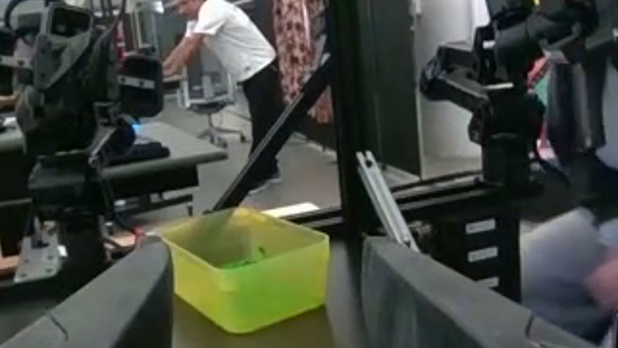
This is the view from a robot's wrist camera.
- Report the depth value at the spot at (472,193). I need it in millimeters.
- 914mm
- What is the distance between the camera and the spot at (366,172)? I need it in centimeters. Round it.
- 82cm
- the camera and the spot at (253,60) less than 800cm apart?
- Yes
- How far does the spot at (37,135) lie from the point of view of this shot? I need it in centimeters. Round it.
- 63cm
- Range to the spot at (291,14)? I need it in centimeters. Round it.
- 466cm
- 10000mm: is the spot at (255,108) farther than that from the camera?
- No
